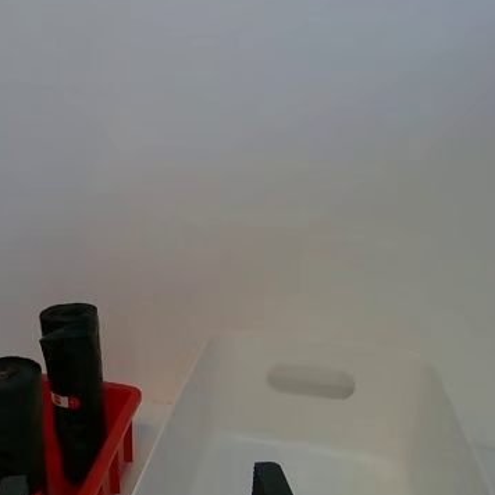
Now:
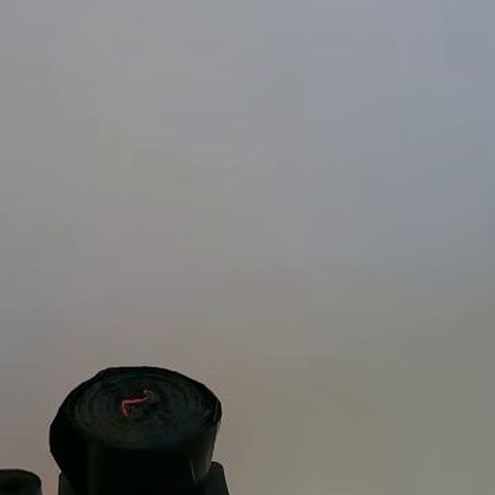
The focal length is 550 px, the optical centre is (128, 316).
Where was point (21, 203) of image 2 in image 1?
[48, 93]
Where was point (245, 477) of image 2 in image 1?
[258, 310]
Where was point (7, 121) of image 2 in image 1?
[29, 18]
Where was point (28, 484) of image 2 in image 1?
[86, 310]
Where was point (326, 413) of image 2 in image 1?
[321, 246]
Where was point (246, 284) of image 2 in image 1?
[248, 141]
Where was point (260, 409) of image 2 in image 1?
[267, 249]
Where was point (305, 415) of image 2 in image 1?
[304, 249]
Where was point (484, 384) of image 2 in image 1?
[450, 204]
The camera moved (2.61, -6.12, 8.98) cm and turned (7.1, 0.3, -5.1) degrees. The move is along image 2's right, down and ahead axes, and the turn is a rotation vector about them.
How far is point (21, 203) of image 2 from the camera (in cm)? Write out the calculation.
Same point in image 1: (48, 93)
Lens distortion: small
Without the rotation = (48, 93) rotated by (-7.1, -0.3, 5.1) degrees = (65, 163)
Parallax in x = 65 - 21 = 44 px
Pixels from centre = 65 - 128 = -63 px
Depth = (focal length × move right - pixels from centre × move ahead) / parallax = (550 × 2.61 - (-63) × 8.98) / 44 = (1435.5 - (-565.74)) / 44 = 2001.24 / 44 = 45.5 cm
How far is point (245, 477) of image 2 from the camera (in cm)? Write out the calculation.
Same point in image 1: (258, 310)
Lens distortion: small
Without the rotation = (258, 310) rotated by (-7.1, -0.3, 5.1) degrees = (253, 390)
Parallax in y = 390 - 477 = -87 px
Pixels from centre = 390 - 316 = 74 px
Depth = (focal length × move down - pixels from centre × move ahead) / parallax = (550 × (-6.12) - 74 × 8.98) / (-87) = (-3366 - 664.52) / (-87) = -4030.52 / (-87) = 46.3 cm
